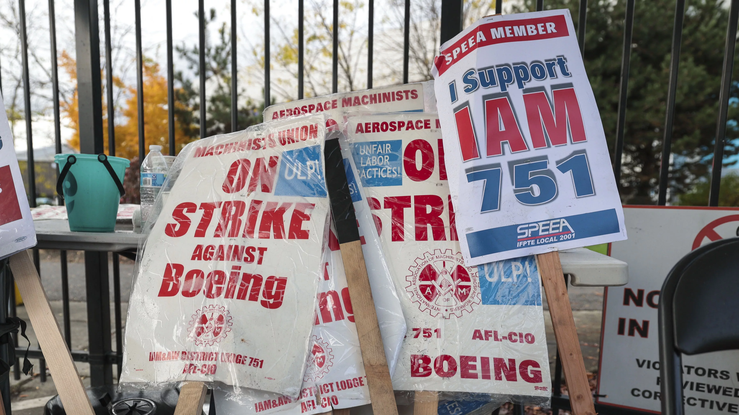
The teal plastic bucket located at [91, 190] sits 116.7 cm from the camera.
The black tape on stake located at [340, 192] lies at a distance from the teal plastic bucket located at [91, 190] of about 60.3 cm.
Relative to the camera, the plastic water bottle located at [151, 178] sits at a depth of 120.4 cm.
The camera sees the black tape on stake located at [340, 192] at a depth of 100.1 cm.
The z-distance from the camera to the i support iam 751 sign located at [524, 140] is 96.5 cm.
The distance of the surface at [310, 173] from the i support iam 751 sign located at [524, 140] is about 42.0 cm.
